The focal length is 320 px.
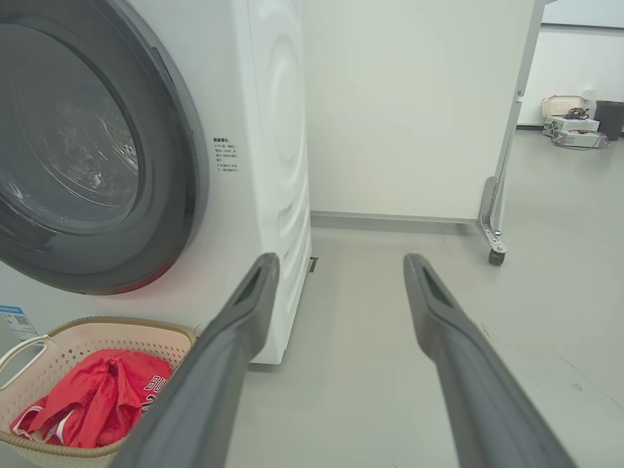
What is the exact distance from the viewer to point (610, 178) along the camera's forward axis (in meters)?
1.613

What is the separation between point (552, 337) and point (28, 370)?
105.9 centimetres

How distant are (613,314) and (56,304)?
4.179 feet

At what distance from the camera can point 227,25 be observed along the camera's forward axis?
388 mm

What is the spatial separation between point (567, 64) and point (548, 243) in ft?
7.666

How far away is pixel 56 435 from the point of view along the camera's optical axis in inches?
18.06

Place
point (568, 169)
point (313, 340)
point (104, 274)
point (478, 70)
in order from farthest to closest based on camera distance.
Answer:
point (568, 169), point (478, 70), point (313, 340), point (104, 274)

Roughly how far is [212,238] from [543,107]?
324.1 centimetres

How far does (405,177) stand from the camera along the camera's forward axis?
3.597 ft

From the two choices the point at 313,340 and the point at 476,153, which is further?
the point at 476,153

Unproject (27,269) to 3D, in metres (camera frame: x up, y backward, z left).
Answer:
(-0.061, -0.551, 0.487)

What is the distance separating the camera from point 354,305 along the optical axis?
2.775 feet

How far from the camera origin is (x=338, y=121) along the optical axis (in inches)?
41.83

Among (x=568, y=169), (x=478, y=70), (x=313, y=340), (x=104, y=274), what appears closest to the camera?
(x=104, y=274)

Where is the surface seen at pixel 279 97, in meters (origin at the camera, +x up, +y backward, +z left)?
(0.237, -0.581, 0.058)

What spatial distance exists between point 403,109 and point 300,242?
21.46 inches

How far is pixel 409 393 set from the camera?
599 mm

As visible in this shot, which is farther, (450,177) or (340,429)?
(450,177)

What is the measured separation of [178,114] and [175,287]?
30.0cm

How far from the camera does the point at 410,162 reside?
3.519 feet

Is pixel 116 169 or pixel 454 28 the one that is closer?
pixel 116 169

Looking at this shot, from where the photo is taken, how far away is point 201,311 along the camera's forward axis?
58.9 cm

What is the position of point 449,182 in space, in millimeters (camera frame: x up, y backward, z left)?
(174, -1072, -462)
